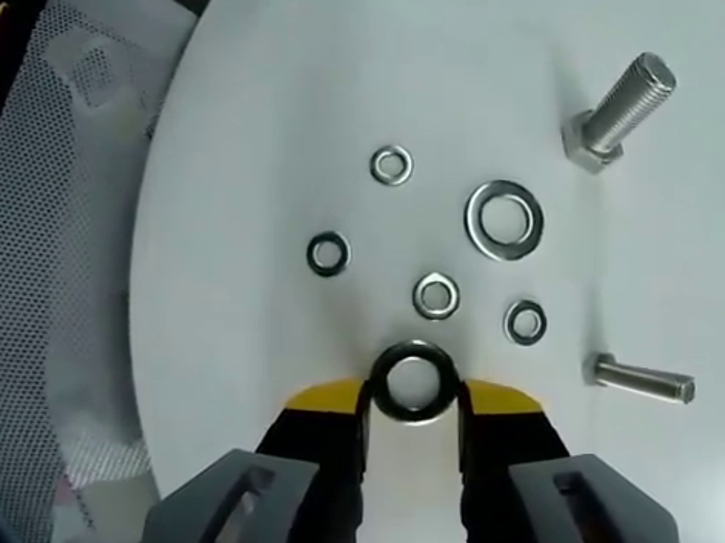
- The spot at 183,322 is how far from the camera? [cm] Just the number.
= 14.4
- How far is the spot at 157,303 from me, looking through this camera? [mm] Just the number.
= 147
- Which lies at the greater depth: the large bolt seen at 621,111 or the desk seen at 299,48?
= desk
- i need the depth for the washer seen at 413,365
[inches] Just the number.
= 5.0
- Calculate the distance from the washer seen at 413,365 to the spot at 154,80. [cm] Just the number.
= 24.1
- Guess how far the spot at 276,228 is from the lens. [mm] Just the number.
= 142
